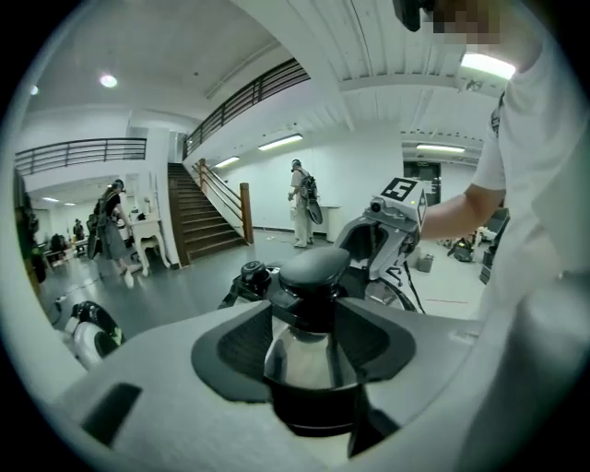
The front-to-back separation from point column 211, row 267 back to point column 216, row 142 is 4 ft.
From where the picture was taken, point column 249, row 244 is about 9 ft away.
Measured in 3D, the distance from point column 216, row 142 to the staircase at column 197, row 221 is 7 ft.
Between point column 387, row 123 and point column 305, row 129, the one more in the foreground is point column 387, row 123.
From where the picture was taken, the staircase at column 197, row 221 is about 9 ft away.
